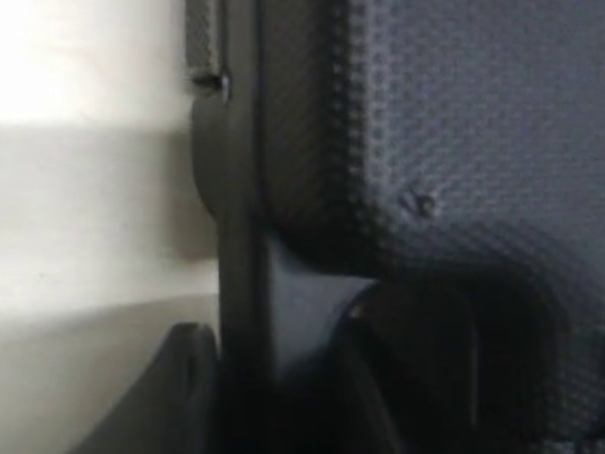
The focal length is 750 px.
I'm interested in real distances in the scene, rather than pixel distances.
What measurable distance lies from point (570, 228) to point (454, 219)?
2.1cm

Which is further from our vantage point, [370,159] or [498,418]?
[498,418]

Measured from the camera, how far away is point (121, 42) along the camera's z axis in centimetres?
13.6

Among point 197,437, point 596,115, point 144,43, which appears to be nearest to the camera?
point 197,437

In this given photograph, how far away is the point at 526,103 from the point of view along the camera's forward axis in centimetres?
11.1

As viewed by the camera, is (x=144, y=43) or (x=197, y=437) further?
(x=144, y=43)

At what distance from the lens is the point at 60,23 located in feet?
0.432

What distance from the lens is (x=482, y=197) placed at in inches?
4.25

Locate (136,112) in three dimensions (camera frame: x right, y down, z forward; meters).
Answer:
(-0.031, -0.021, 0.138)

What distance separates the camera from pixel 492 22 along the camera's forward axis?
0.107 metres

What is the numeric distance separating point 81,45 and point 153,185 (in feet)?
0.093

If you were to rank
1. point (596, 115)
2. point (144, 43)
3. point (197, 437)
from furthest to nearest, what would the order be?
point (144, 43) → point (596, 115) → point (197, 437)

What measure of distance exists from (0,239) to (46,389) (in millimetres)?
28

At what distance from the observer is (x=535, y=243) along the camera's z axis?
0.370 ft

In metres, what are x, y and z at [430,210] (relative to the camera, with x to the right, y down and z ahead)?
(0.017, -0.002, 0.104)

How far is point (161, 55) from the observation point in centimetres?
13.9

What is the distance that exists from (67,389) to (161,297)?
0.075 ft

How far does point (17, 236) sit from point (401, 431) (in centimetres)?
7.9

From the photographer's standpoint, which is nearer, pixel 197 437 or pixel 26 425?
pixel 197 437

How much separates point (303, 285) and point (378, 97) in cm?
3.0

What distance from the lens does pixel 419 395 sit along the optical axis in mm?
91

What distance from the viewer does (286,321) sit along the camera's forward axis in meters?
0.109

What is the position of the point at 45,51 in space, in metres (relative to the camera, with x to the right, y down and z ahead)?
(-0.045, -0.031, 0.131)
